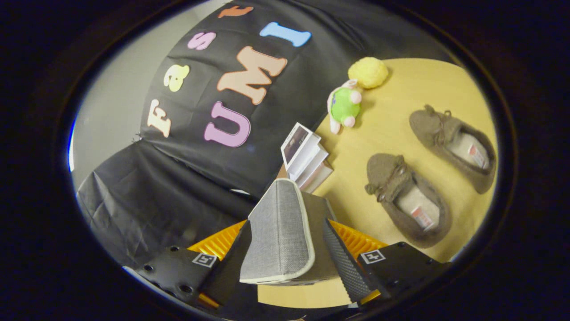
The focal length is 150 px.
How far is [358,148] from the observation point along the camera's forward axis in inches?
15.74

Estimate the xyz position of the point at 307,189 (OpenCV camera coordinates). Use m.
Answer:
(0.065, 0.090, 0.490)

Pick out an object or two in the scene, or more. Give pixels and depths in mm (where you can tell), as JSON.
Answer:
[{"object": "yellow table", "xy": [400, 89]}, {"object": "storage box", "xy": [319, 213], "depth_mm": 317}]

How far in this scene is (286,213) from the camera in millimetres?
245

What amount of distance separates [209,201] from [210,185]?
0.150m

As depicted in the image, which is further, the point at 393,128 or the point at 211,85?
the point at 211,85

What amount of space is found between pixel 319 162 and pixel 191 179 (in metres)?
0.939

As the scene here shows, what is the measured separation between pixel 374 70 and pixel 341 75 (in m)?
0.400

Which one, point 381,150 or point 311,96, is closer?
point 381,150

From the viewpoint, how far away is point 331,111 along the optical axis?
456 mm

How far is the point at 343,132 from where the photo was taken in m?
0.499

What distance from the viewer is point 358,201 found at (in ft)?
1.048

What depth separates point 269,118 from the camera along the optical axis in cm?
83.7

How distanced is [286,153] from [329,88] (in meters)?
0.528

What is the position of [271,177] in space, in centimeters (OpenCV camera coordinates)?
(-13.1, 9.9, 110.6)

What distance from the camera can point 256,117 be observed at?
32.70 inches

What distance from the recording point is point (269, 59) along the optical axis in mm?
601

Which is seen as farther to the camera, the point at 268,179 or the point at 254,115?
the point at 268,179
